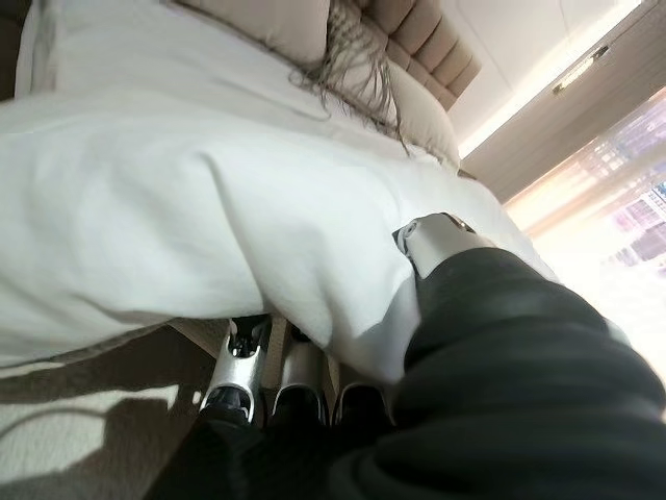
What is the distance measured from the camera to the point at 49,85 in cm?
44.0

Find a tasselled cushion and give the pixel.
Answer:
(271, 27)

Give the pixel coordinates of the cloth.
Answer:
(156, 240)

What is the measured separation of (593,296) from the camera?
2699 mm
